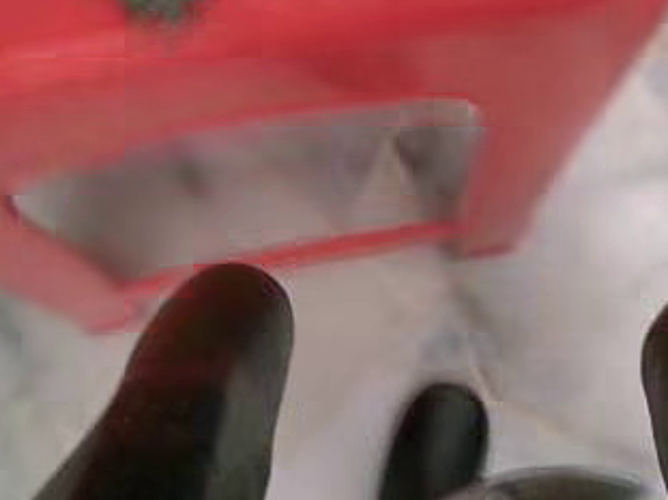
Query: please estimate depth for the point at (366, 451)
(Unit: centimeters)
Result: The camera is 62.9 cm from the point at (366, 451).
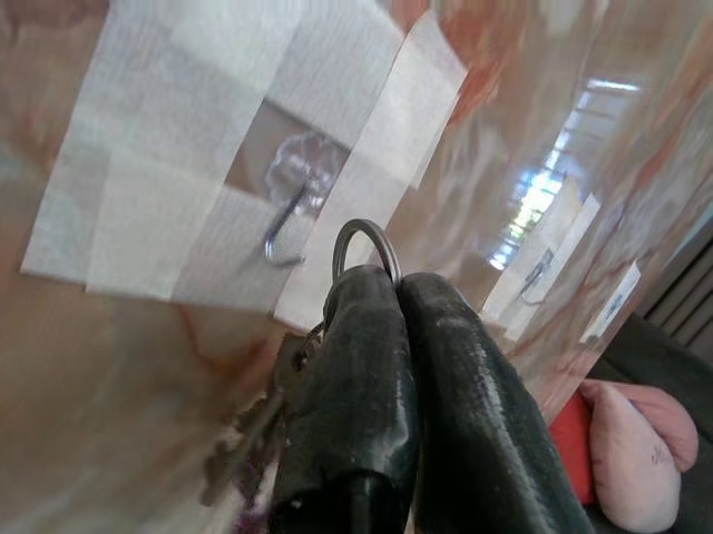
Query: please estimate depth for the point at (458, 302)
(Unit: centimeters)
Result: The camera is 8.3 cm from the point at (458, 302).
